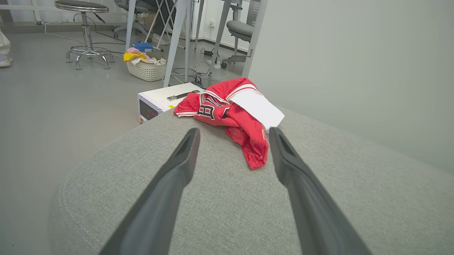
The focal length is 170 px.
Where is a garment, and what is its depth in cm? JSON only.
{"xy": [208, 105], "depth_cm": 34.0}
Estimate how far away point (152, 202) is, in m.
0.062
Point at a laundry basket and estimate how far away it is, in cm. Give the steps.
Pixel: (150, 72)
Endpoints: (146, 63), (147, 81)
Size in the image = √((147 - 146)² + (81 - 63)²) = 18 px
Physical size ≈ 13.3 cm
Depth = focal length × physical size / size in the image = 170 × 13.3 / 18 = 125.6 cm
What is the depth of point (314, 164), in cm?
31.2
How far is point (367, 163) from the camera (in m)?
0.345
